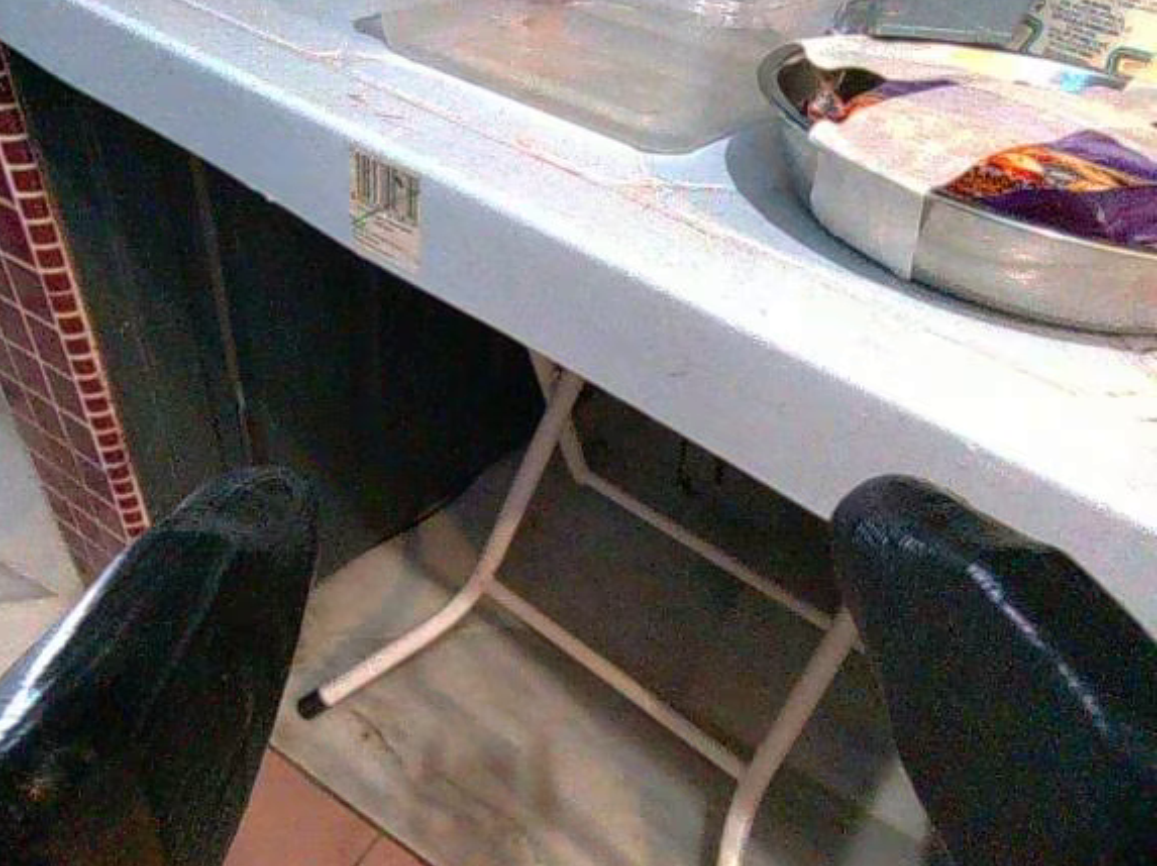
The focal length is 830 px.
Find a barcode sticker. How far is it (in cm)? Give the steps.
Location: (386, 190)
Endpoints: (386, 162), (386, 259)
Size in the image = 259 - 162 = 97 px
True size ≈ 3.4 cm
Depth = focal length * true size / size in the image = 830 * 3.4 / 97 = 29.1 cm
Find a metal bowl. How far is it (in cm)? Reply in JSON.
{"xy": [1010, 265], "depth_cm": 21.6}
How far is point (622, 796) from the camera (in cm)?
90.5
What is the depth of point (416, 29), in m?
0.36
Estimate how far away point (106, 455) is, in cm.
72.8
